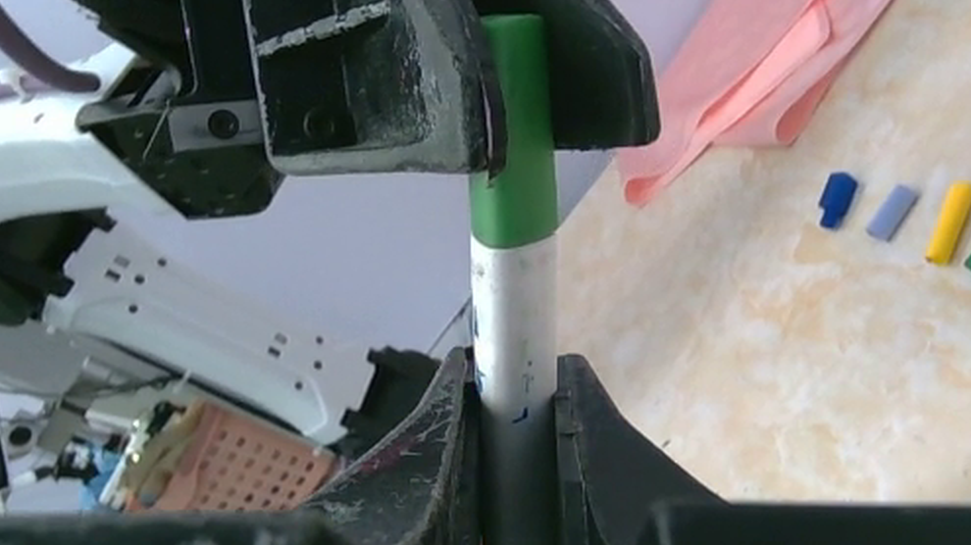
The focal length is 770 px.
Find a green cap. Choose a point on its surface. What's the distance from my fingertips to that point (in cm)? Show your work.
Where the fingertips would meet: at (529, 369), depth: about 14.9 cm
Green cap: at (516, 200), depth: about 10.2 cm
Forward = object depth - fingertip depth = 10.2 - 14.9 = -4.7 cm
Right of the fingertips: about -0.1 cm
Down from the fingertips: about -2.9 cm
Straight-line distance = sqrt(forward^2 + right^2 + down^2) = sqrt((-4.7)^2 + (-0.1)^2 + (-2.9)^2) = 5.5 cm
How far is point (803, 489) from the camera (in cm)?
37.5
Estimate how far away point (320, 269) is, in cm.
84.1
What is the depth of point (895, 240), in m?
0.406
